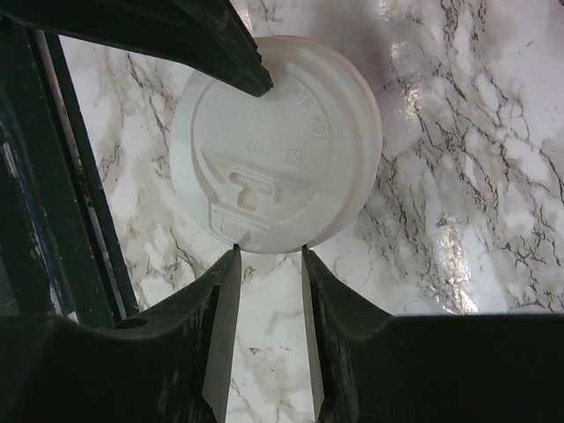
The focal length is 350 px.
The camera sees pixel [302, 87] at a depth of one hundred twenty-one millimetres.
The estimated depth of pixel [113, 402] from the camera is forty-seven millimetres.
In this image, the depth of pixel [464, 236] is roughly two hundred thirty-two millimetres.
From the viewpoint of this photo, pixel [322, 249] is two hundred sixty-three millimetres away.
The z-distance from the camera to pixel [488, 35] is two hundred ten millimetres.
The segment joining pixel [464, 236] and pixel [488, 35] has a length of one hundred twenty-seven millimetres.
